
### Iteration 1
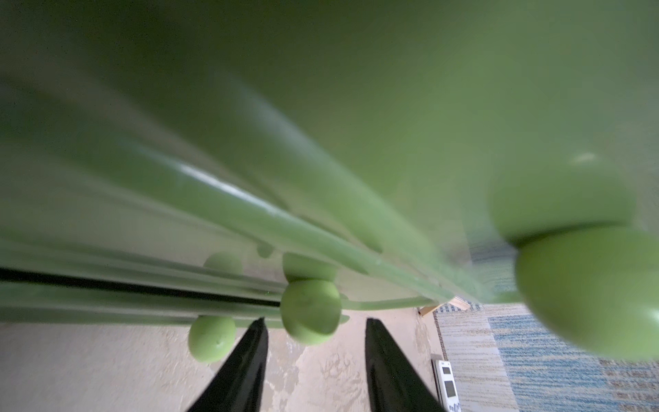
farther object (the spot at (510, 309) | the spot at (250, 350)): spot at (510, 309)

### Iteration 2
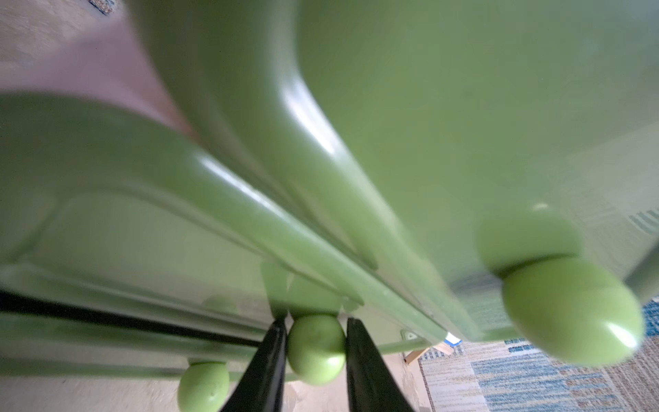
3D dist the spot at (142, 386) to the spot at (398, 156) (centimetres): 17
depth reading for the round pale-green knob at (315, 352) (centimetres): 8
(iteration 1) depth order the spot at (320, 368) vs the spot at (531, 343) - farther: spot at (531, 343)
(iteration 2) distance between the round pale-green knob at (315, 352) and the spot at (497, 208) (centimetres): 7
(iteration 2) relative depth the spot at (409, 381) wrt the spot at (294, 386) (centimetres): 22
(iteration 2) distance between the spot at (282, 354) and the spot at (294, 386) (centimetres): 17
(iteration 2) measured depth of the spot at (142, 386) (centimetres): 13
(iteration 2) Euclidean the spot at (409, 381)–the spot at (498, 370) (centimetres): 24
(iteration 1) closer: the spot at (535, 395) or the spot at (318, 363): spot at (318, 363)
